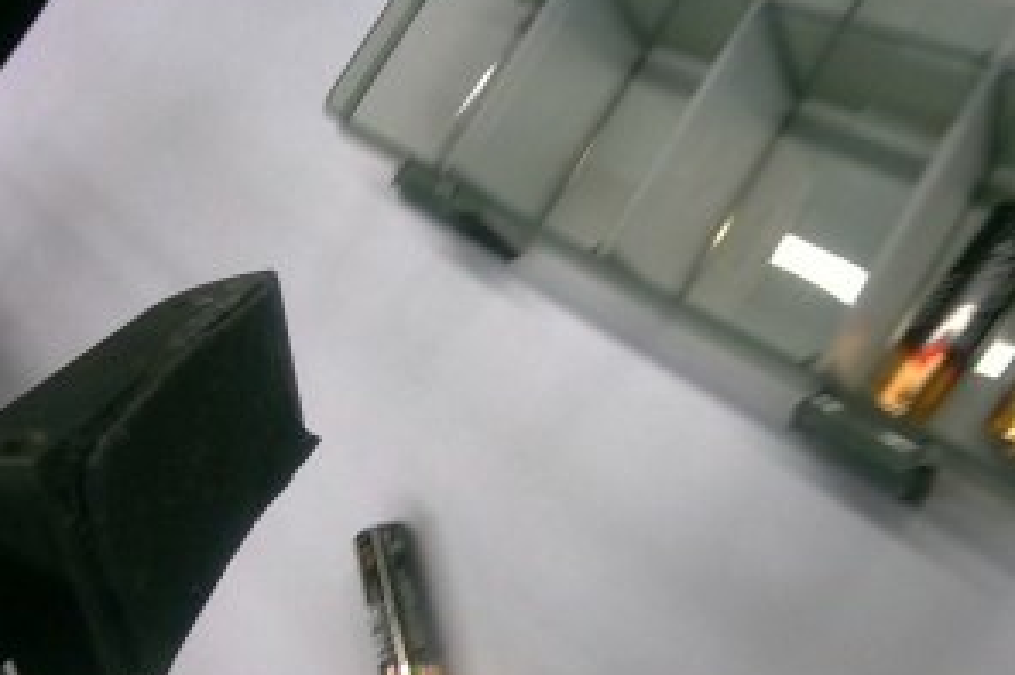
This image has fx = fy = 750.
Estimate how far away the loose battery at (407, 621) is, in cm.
18.4
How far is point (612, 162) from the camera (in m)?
0.20
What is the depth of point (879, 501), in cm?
15.5
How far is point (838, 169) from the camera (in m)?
0.18
